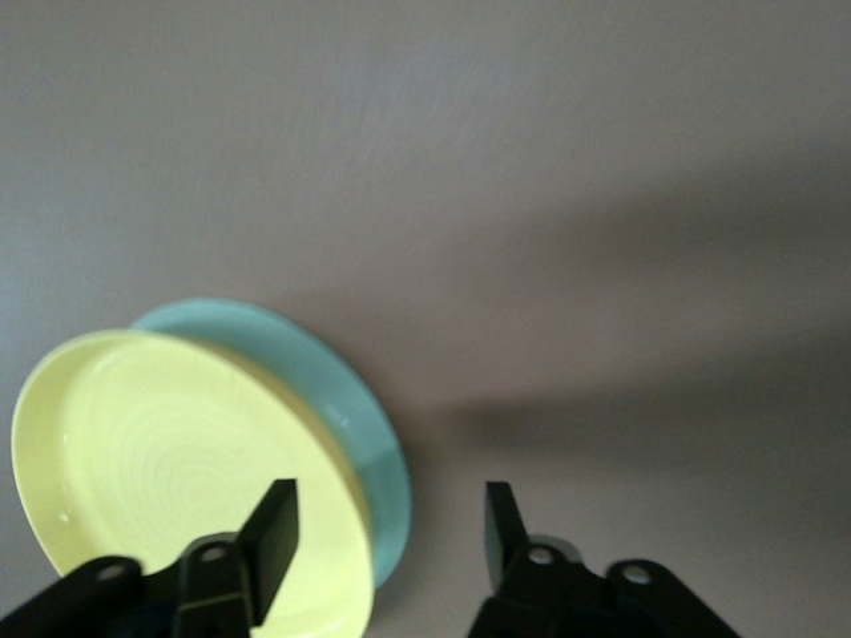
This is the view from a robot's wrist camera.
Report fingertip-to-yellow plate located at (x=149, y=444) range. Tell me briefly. roughly 15.5 centimetres
